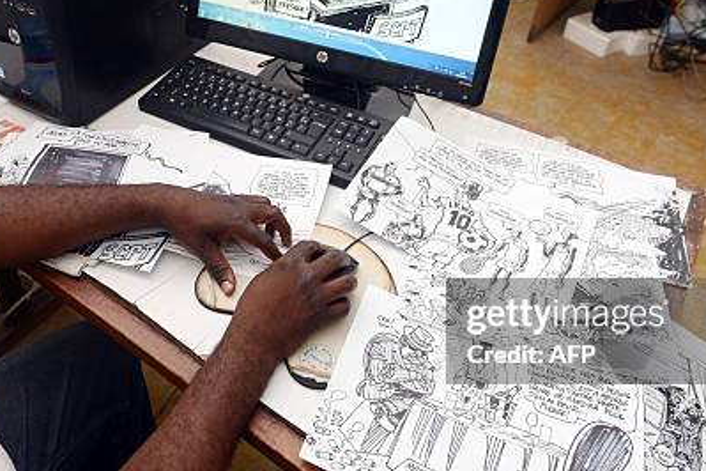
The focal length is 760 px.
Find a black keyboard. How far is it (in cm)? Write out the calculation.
Pixel: (266, 117)
Endpoints: (154, 85), (374, 147)
Apparent size = √((374 - 154)² + (147 - 85)²) = 229 px
Physical size ≈ 31.5 cm
Distance = focal length · physical size / apparent size = 760 · 31.5 / 229 = 104.5 cm
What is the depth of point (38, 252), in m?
0.86
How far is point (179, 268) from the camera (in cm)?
87.1
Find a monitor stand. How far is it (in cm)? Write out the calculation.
Pixel: (338, 89)
Endpoints: (262, 69), (411, 108)
Apparent size = √((411 - 262)² + (108 - 69)²) = 154 px
Physical size ≈ 23.3 cm
Distance = focal length · physical size / apparent size = 760 · 23.3 / 154 = 115.0 cm
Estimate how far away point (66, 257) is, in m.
0.88
